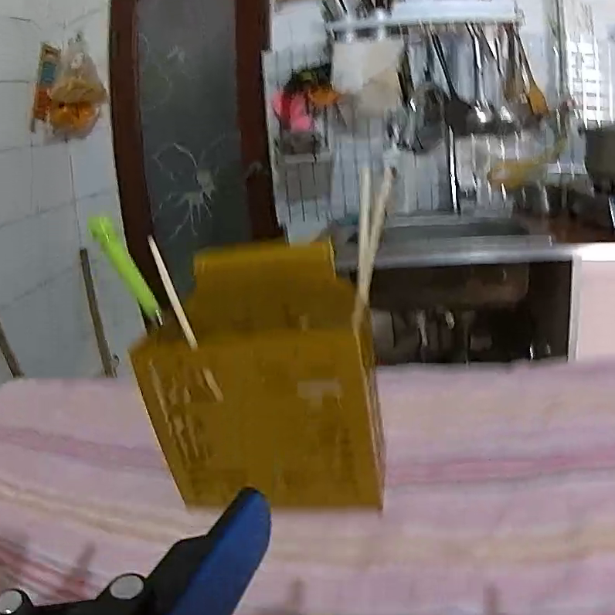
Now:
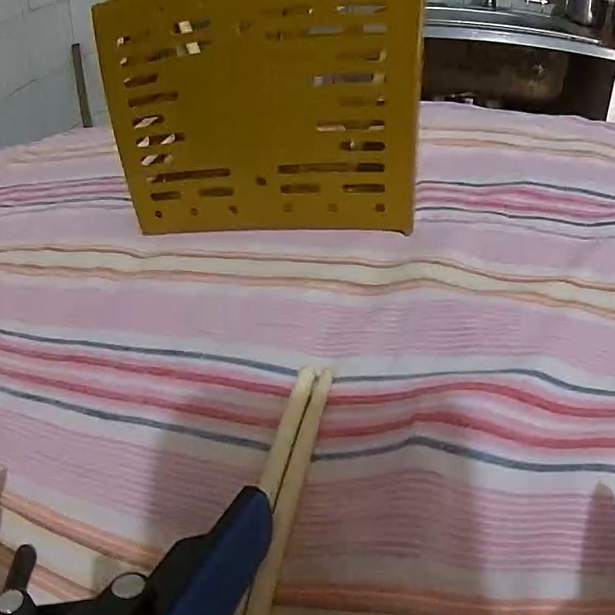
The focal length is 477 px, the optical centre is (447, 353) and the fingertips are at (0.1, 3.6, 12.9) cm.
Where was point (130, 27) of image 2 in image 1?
[161, 370]
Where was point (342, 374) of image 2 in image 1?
out of view
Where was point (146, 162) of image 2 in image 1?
[185, 461]
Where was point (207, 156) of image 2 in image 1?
[230, 461]
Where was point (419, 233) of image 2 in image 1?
[387, 510]
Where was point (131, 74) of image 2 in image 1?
[168, 403]
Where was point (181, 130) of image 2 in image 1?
[209, 443]
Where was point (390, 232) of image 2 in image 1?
[367, 511]
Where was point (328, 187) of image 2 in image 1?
[318, 484]
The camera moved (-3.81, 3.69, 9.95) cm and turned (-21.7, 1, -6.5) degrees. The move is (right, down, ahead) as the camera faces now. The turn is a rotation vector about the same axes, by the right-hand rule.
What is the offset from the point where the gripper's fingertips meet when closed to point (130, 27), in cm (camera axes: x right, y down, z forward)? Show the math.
Match in image 1: (161, 370)
Lens distortion: too large to triangulate
Depth by eye ≈ 13.5 cm
Right of the camera ≈ -13.8 cm
Down from the camera ≈ -14.2 cm
From the fingertips = (right, down, depth) - fingertips = (-13.8, -14.2, 13.5) - (0.1, 3.6, 12.9) = (-13.9, -17.8, 0.6) cm
Would the fingertips close on that exact spot? no
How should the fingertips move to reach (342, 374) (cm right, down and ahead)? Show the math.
Match in image 1: out of view, so can't triangulate
Depth by eye ≈ 15.7 cm
Right of the camera = (x - centre x) × depth / focal length = (342 - 447) × 15.7 / 477 = -3.5 cm
Down from the camera = (y - centre y) × depth / focal length = (374 - 353) × 15.7 / 477 = 0.7 cm
From the fingertips = (right, down, depth) - fingertips = (-3.5, 0.7, 15.7) - (0.1, 3.6, 12.9) = (-3.6, -2.9, 2.8) cm
Would the fingertips close on that exact spot? no
